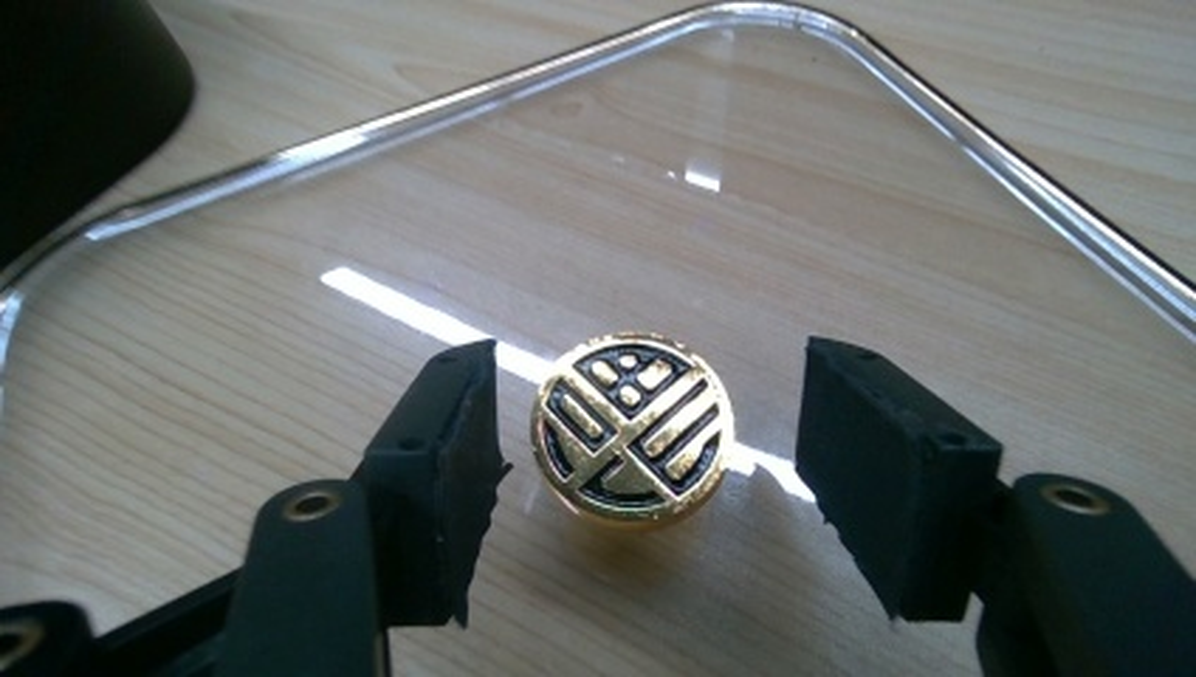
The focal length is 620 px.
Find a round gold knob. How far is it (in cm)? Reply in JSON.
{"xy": [633, 430], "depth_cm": 9.9}
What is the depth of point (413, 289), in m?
0.152
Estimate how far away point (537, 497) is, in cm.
12.3
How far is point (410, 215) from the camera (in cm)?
16.5
